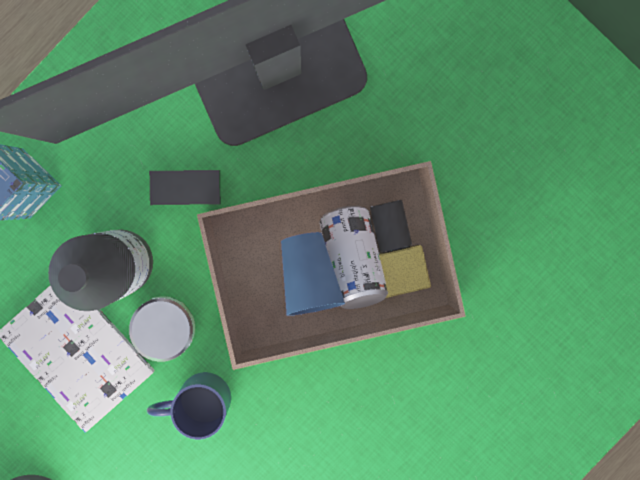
measured distance the cylinder at pixel (391, 226) to the book at pixel (75, 357): 0.46 m.
range to the book at pixel (75, 357): 1.47 m.
Distance (the surface at (449, 391), the can at pixel (354, 255)): 0.26 m.
distance between the cup at pixel (309, 275) and the surface at (341, 328): 0.17 m.
distance between the surface at (311, 68) and the surface at (160, 319): 0.39 m.
